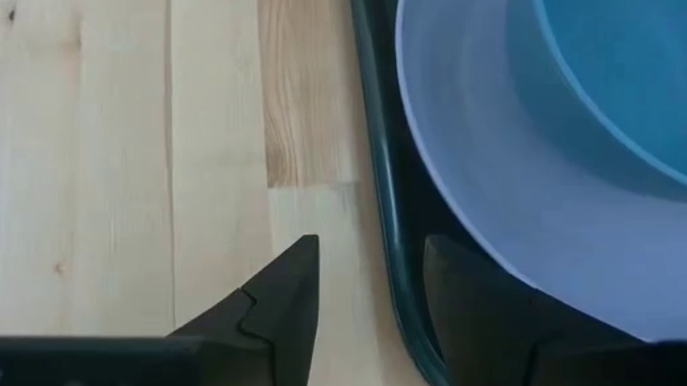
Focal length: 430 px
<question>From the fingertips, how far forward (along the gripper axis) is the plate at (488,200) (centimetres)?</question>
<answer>8.3</answer>
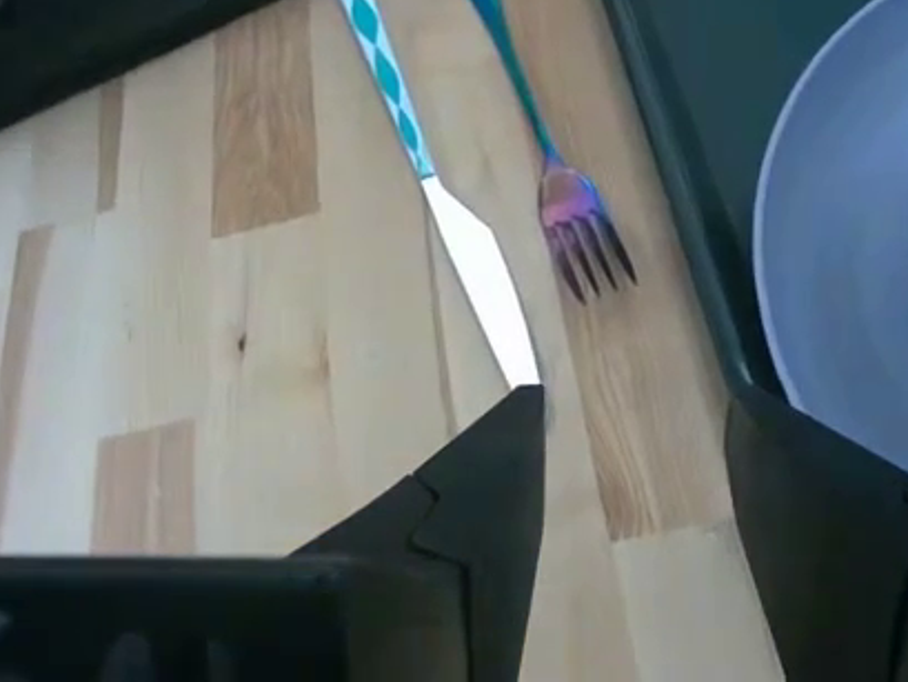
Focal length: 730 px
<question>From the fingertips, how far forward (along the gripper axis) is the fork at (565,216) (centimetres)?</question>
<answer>17.1</answer>
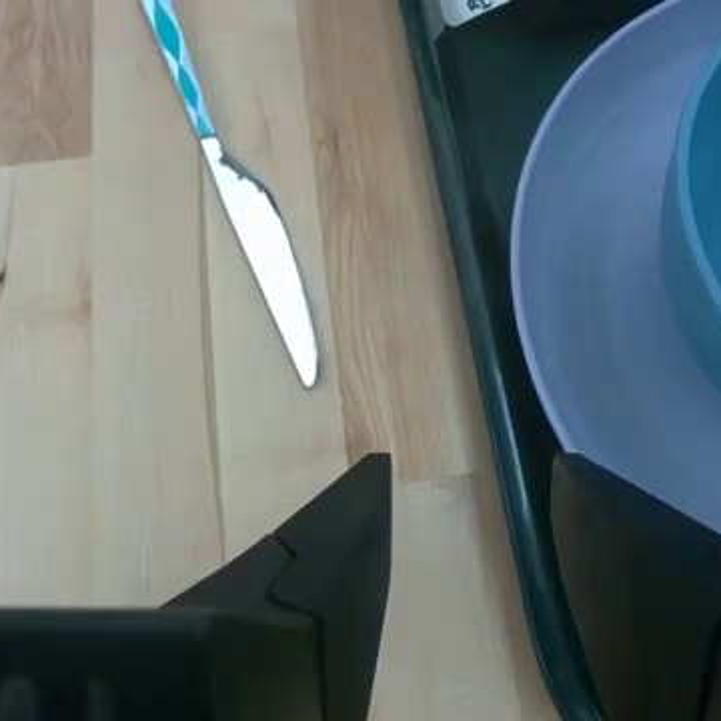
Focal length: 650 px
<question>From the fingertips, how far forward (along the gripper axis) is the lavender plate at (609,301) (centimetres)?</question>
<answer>13.2</answer>
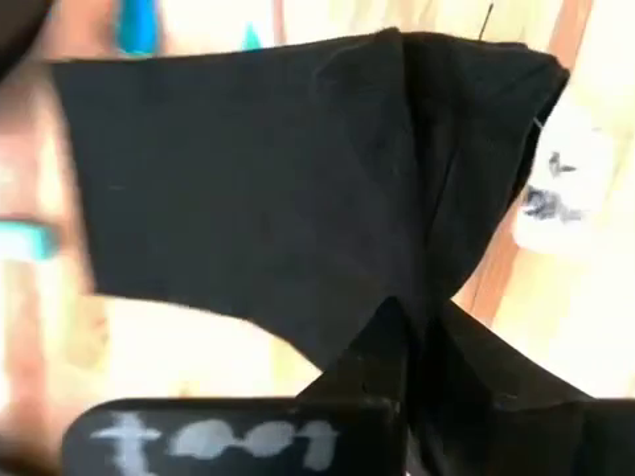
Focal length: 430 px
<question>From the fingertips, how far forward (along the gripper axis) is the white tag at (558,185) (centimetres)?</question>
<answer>7.4</answer>
